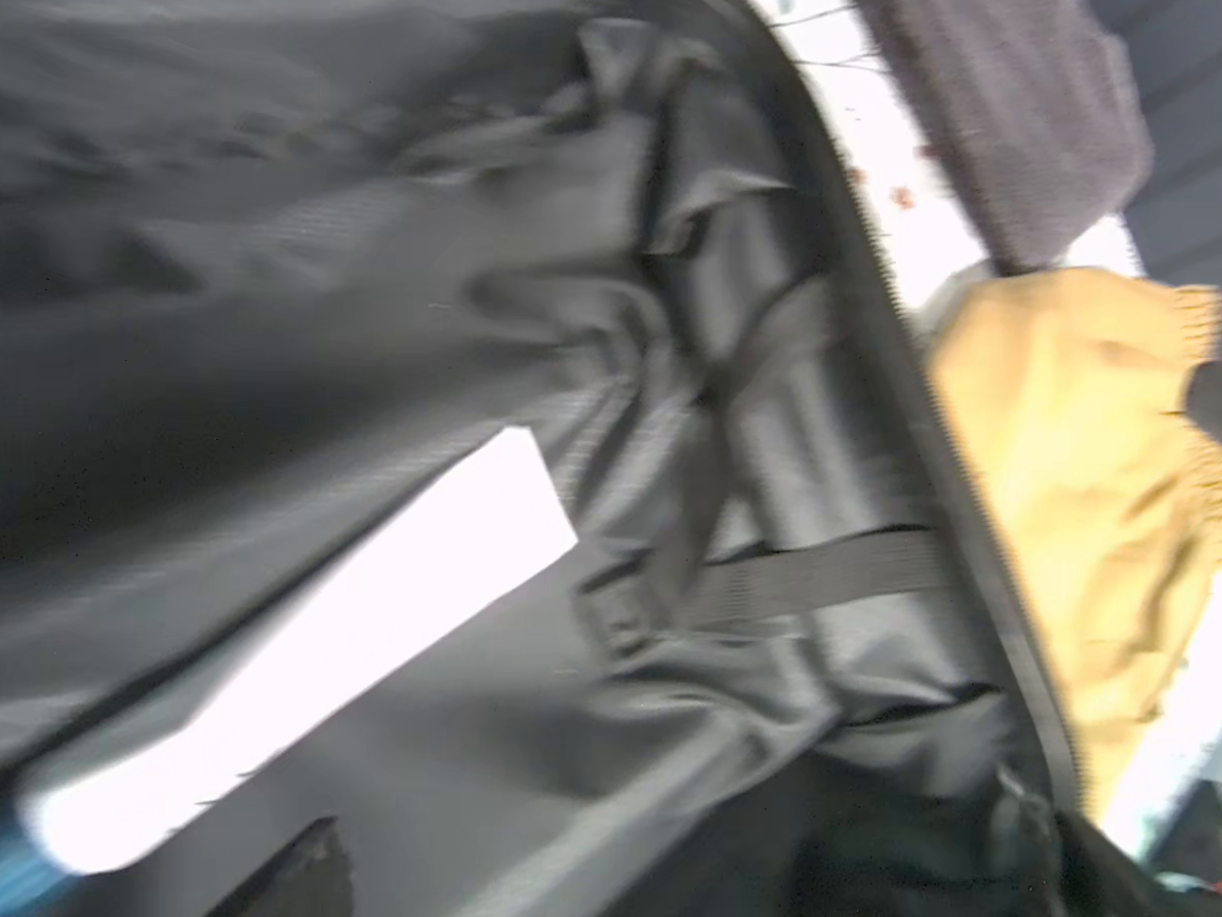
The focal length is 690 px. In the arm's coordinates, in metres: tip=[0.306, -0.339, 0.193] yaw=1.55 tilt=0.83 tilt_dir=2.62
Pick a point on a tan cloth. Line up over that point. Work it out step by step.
Tan cloth: pixel (1125, 505)
Spot straight below the gripper: (460, 730)
Error right in the picture ≈ 0.389 m
Error up in the picture ≈ 0.099 m
Picture right, in the arm's axes = (cos(yaw), sin(yaw)) = (cos(1.55), sin(1.55)) = (0.021, 1.000)
Picture up, in the arm's axes = (-sin(yaw), cos(yaw)) = (-1.000, 0.021)
Move = error right * picture right + error up * picture up = 0.389 * (0.021, 1.000) + 0.099 * (-1.000, 0.021) = (-0.091, 0.391) m
Target = tip + move = (0.306, -0.339) + (-0.091, 0.391) = (0.215, 0.052) m
Length of the move = sqrt((-0.091)^2 + 0.391^2) = 0.401 m
Lined up before the move (within 0.02 m)? 0.401 >= 0.02, so no
